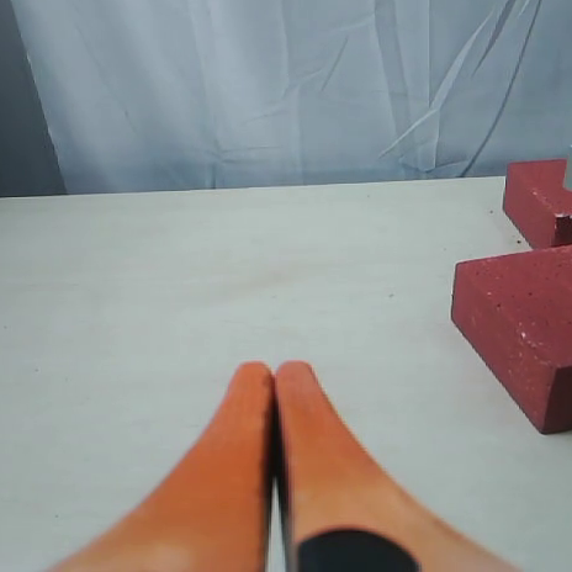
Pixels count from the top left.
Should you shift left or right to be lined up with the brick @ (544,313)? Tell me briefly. I'm going with right.
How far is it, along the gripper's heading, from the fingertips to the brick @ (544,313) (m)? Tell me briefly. 0.236 meters forward.
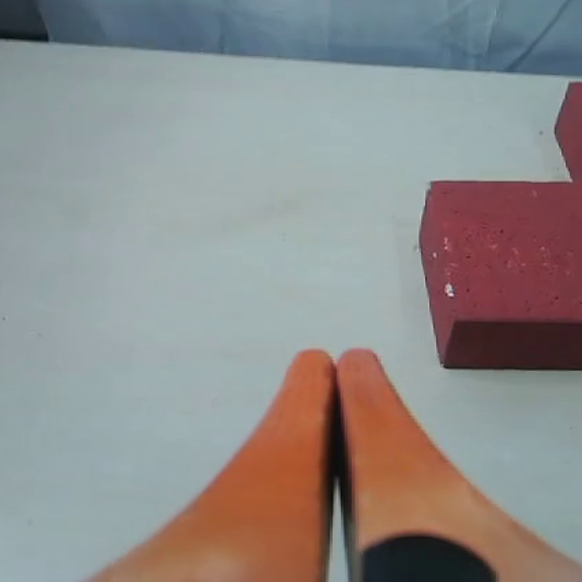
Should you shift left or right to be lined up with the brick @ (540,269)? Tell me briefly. I'm going with right.
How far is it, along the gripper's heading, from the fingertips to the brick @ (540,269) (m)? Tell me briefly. 0.270 meters forward.
